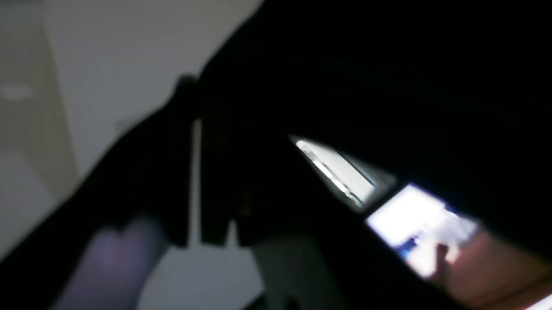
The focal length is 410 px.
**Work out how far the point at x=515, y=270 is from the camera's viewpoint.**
0.670 m

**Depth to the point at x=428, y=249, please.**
0.718 m

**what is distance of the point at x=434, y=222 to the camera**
0.717 m

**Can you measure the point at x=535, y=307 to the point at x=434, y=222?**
0.168 m

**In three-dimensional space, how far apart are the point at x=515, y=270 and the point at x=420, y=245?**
0.128 m

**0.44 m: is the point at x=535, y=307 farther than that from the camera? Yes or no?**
yes

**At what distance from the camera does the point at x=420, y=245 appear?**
0.723 m

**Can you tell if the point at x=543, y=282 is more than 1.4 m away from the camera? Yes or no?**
no

